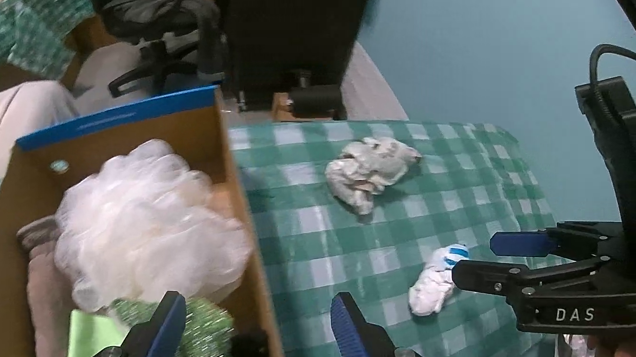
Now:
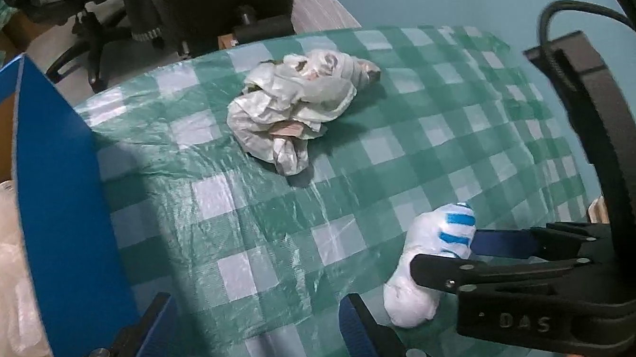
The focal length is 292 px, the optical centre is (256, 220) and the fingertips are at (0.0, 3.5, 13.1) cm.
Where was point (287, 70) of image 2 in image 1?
[369, 148]
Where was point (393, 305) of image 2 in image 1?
[417, 301]
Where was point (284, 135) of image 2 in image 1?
[362, 189]
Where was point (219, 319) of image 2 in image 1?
[306, 298]
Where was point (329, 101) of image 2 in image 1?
[390, 173]
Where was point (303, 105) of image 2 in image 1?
[376, 172]
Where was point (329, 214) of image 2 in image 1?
[380, 243]
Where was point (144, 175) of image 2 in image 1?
[264, 196]
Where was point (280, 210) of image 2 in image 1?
[351, 235]
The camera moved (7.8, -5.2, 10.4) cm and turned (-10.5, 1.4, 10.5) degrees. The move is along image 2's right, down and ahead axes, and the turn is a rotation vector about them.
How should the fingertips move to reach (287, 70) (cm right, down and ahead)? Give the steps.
Match in image 1: (369, 148)
Lens distortion: too large to triangulate
Estimated depth ≈ 18.7 cm
Right of the camera ≈ 2.2 cm
Down from the camera ≈ -10.7 cm
Offset = (right, down, depth) − fingertips = (2.2, -10.7, 18.7) − (0.0, 3.5, 13.1) = (2.2, -14.2, 5.6) cm
Between the fingers? no
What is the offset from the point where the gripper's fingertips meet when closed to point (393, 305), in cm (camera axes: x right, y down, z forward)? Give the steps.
Match in image 1: (417, 301)
Lens distortion: significant, but it mostly cancels in the depth
With the camera's turn undone = (417, 301) rotated by (10.5, -1.4, -10.5) degrees = (411, 217)
Disparity in y = 217 − 305 = -88 px
Pixels from centre = 217 − 220 = -3 px
Depth = (focal length × move down − pixels from centre × move ahead) ÷ disparity = (292 × (-5.2) − (-3) × 10.4) ÷ (-88) = (-1518.4 − (-31.2)) ÷ (-88) = -1487.2 ÷ (-88) = 16.9 cm
Right of the camera ≈ 8.9 cm
Down from the camera ≈ 5.5 cm
Offset = (right, down, depth) − fingertips = (8.9, 5.5, 16.9) − (0.0, 3.5, 13.1) = (8.9, 2.0, 3.8) cm
Between the fingers? no
